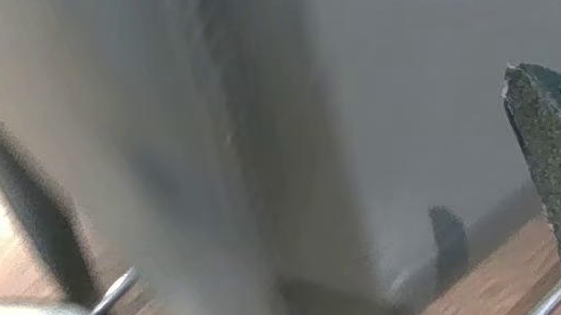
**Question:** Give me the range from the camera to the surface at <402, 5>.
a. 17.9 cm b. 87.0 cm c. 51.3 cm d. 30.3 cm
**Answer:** d

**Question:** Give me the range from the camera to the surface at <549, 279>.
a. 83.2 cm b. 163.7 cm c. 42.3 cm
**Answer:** a

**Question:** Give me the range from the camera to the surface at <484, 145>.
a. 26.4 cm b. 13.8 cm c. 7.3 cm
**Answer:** a

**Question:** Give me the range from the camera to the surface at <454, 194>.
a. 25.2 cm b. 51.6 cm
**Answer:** a

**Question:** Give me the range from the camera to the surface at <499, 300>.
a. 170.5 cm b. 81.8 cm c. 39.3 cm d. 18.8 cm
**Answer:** b

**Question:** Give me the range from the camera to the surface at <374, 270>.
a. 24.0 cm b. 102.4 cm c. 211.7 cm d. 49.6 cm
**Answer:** a

